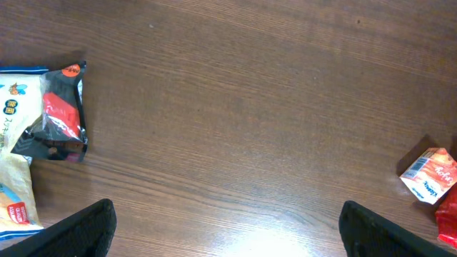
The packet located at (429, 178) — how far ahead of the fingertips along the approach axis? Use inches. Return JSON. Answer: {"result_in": 9}
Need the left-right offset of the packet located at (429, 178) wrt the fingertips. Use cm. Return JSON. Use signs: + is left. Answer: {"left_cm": -32}
